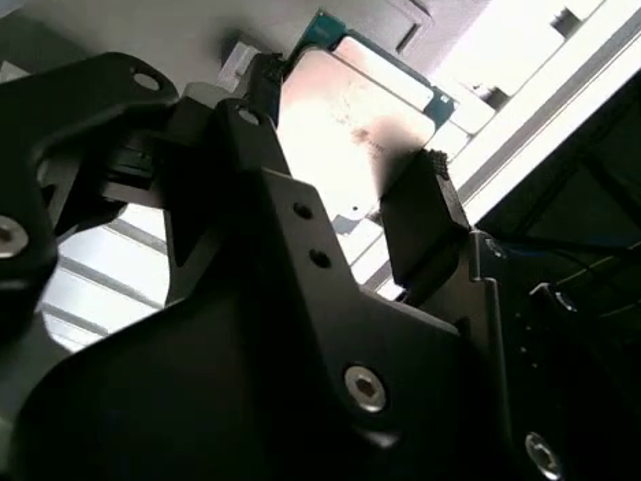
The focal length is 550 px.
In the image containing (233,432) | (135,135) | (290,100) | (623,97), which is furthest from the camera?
(623,97)

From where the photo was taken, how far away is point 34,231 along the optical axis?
65 mm

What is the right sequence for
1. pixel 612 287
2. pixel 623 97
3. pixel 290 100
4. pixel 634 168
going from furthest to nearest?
pixel 612 287
pixel 634 168
pixel 623 97
pixel 290 100

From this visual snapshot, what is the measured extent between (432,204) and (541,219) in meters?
1.25

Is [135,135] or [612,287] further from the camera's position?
[612,287]

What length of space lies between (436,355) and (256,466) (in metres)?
0.04

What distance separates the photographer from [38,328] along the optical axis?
0.221 ft

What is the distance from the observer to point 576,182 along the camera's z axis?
48.66 inches

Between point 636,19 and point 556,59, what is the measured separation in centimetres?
3.3

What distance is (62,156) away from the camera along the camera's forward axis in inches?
3.34

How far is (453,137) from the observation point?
253 mm

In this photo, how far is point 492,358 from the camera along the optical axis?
0.09m

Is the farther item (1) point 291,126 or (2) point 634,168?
(2) point 634,168

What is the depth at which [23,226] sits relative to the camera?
6.5 cm

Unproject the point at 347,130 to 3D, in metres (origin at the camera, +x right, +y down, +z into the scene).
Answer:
(0.007, -0.030, 0.150)

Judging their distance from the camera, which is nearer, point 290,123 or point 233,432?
point 233,432

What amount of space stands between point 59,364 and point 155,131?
5.4 cm

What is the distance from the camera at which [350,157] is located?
0.15 meters

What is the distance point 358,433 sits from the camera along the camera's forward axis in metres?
0.06

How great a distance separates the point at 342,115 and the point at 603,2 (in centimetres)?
14.4

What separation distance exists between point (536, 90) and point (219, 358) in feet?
0.71

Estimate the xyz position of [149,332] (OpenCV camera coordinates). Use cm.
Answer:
(-2.2, 1.2, 6.9)

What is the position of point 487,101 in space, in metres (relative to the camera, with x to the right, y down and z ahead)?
(0.075, -0.062, 0.245)
